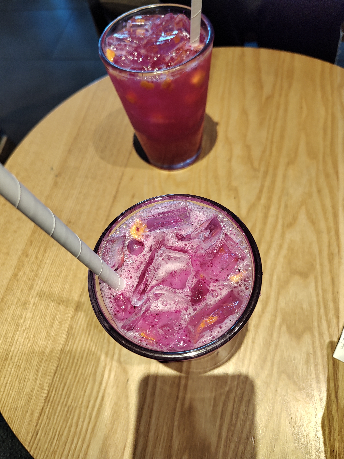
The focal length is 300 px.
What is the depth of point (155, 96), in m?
0.248
